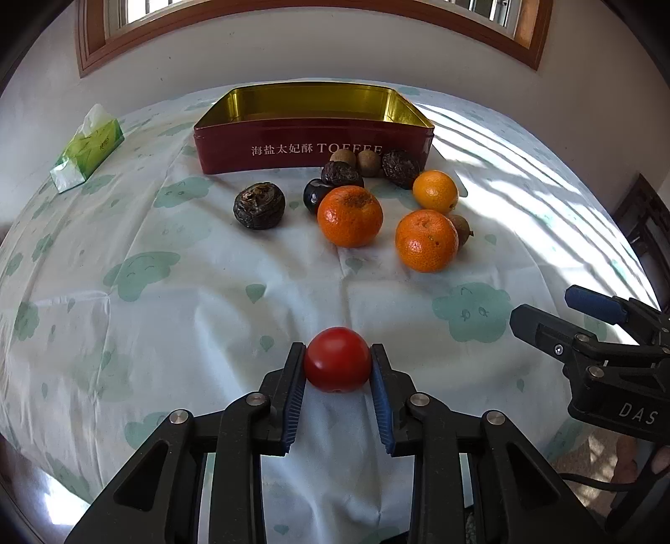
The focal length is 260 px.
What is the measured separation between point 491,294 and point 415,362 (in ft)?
0.265

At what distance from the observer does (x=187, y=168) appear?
222 mm

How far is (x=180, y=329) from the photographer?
0.128m

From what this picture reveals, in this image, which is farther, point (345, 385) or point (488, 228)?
point (488, 228)

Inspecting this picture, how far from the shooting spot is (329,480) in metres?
0.092

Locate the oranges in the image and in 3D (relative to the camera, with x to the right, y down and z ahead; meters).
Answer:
[350, 216], at (0.008, -0.039, 0.148)

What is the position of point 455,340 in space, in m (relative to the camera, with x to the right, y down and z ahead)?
(0.071, 0.034, 0.138)

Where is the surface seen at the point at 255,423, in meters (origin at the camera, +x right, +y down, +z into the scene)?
(-0.025, 0.043, 0.068)

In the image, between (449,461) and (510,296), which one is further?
(510,296)

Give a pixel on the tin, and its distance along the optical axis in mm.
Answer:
(312, 144), 205 mm

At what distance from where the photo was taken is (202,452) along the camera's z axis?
0.061 metres

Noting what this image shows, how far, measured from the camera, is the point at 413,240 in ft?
0.479

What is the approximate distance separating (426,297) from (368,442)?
93 mm

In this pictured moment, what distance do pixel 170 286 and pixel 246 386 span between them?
0.085 m

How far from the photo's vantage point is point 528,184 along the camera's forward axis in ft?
0.888

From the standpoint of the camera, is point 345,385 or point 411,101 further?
point 411,101

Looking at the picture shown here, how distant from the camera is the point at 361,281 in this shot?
15.5 centimetres

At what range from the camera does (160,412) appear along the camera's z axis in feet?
0.329

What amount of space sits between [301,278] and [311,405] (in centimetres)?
7.4
